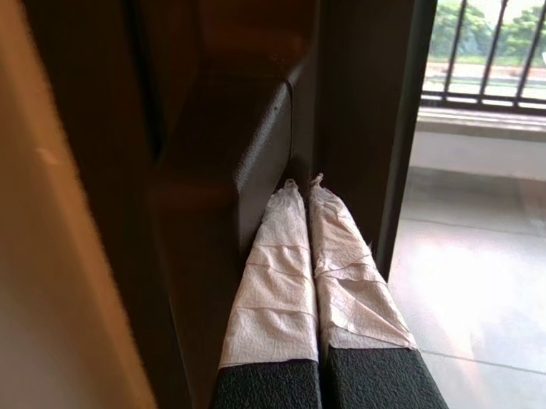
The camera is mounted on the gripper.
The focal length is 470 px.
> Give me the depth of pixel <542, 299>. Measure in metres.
approx. 1.45 metres
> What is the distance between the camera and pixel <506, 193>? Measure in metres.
approx. 1.79 metres
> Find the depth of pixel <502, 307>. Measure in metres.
approx. 1.43 metres
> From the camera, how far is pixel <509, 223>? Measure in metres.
approx. 1.71 metres
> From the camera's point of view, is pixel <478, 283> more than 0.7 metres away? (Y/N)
Y
